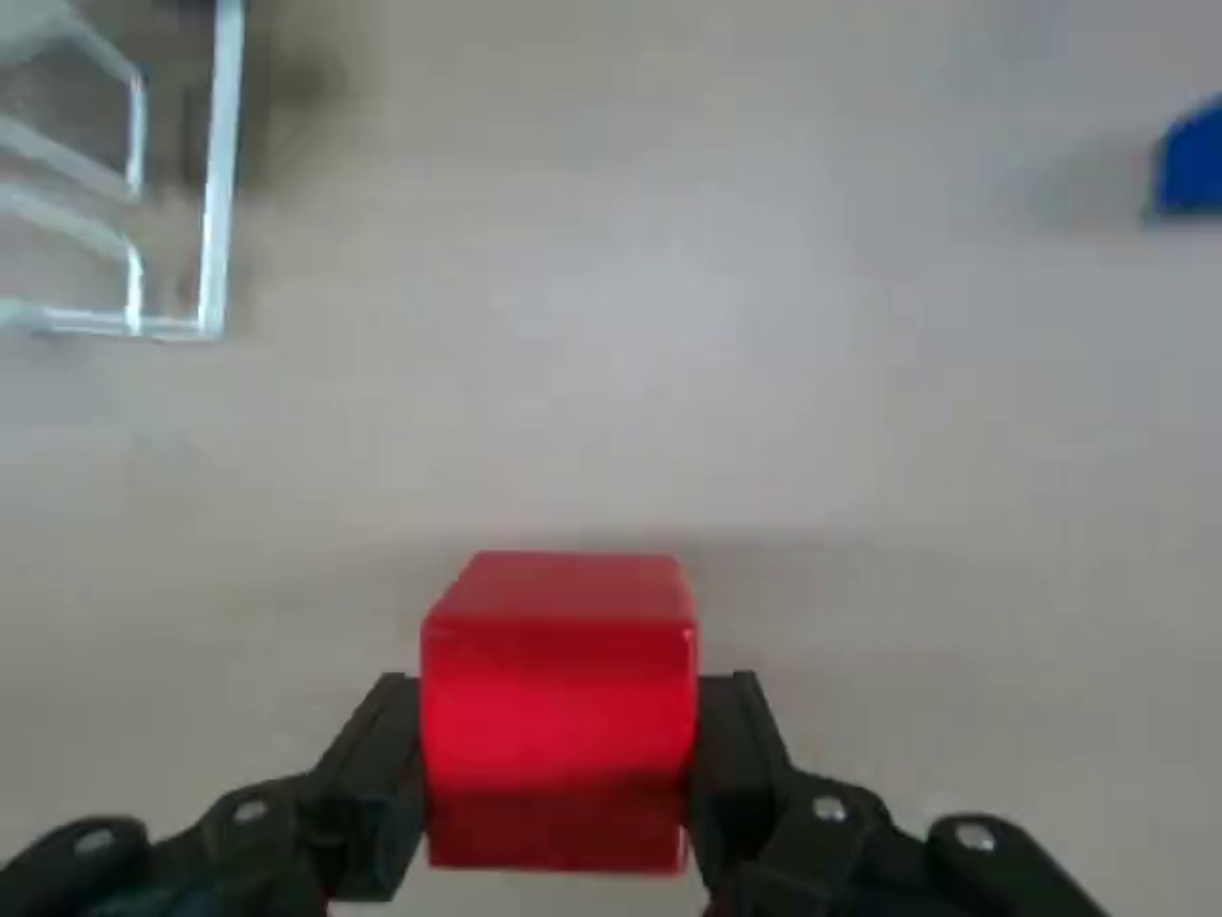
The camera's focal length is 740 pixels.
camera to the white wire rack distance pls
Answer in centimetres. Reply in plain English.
About 28.6 cm.
